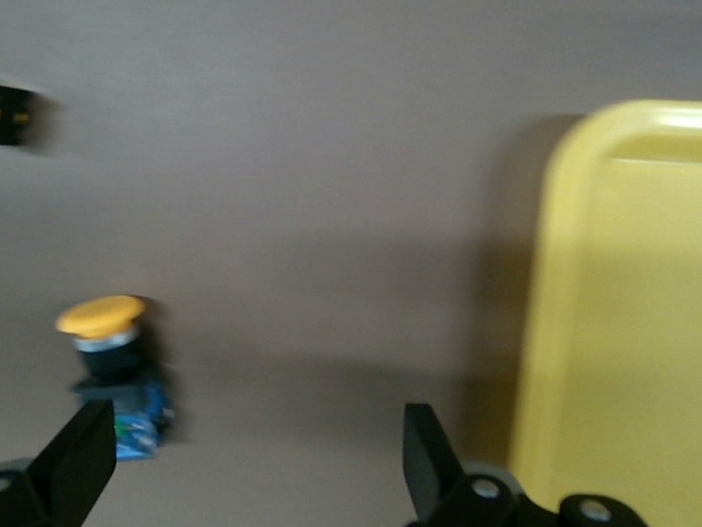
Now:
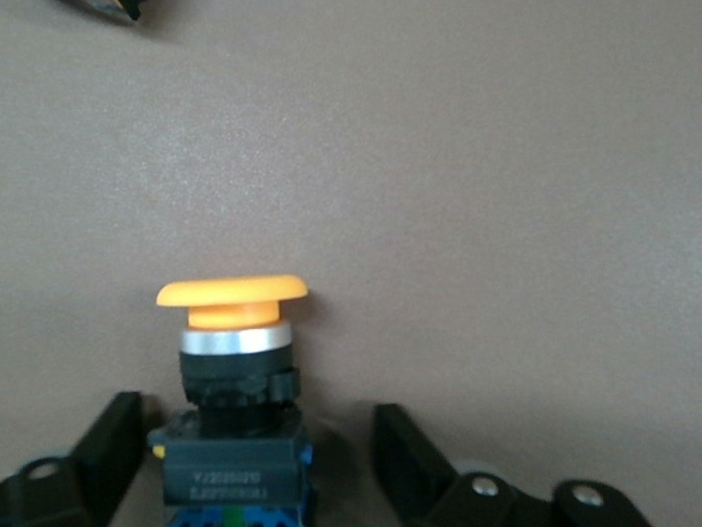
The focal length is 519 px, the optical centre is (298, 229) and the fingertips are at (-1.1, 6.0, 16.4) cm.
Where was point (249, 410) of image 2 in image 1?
[117, 373]
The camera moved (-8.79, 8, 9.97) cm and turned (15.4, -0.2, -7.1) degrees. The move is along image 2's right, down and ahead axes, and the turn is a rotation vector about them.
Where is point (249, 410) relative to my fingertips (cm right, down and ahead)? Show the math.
Match in image 1: (117, 373)
Lens distortion: small
Corrected for the turn = (117, 373) rotated by (-15.4, 0.2, 7.1) degrees = (71, 511)
Parallax in x = 71 - 249 = -178 px
Pixels from centre = 71 - 298 = -227 px
Depth = (focal length * move right - pixels from centre * move ahead) / parallax = (519 * (-8.79) - (-227) * 9.97) / (-178) = (-4562.01 - (-2263.19)) / (-178) = -2298.82 / (-178) = 12.9 cm
Right of the camera = (x - centre x) * depth / focal length = (249 - 298) * 12.9 / 519 = -1.2 cm
Down from the camera = (y - centre y) * depth / focal length = (410 - 229) * 12.9 / 519 = 4.5 cm
From the fingertips = (right, down, depth) - fingertips = (-1.2, 4.5, 12.9) - (-1.1, 6.0, 16.4) = (-0.1, -1.5, -3.5) cm
Between the fingers? no
